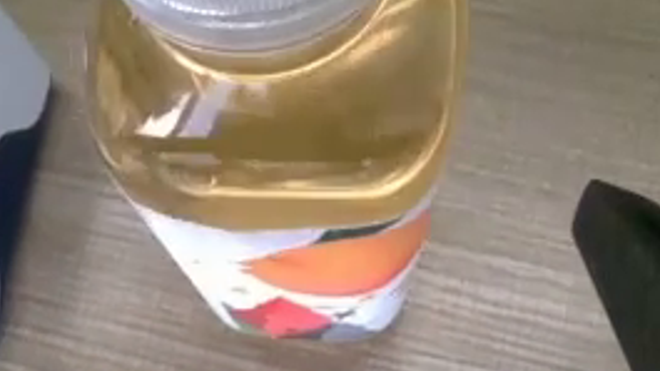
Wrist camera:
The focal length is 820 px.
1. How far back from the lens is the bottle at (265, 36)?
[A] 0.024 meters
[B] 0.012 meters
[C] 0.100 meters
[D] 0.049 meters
[C] 0.100 meters
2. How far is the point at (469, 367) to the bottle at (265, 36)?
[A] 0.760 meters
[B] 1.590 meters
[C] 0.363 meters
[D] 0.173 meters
[D] 0.173 meters
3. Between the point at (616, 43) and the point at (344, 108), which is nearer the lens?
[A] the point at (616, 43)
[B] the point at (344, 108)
[B] the point at (344, 108)
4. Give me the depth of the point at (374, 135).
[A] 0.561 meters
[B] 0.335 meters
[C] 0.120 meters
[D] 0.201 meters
[C] 0.120 meters
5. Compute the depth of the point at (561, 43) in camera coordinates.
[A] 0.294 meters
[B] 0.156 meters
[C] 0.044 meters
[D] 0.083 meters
[A] 0.294 meters
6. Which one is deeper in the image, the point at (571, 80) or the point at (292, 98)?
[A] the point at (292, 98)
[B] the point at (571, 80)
[B] the point at (571, 80)
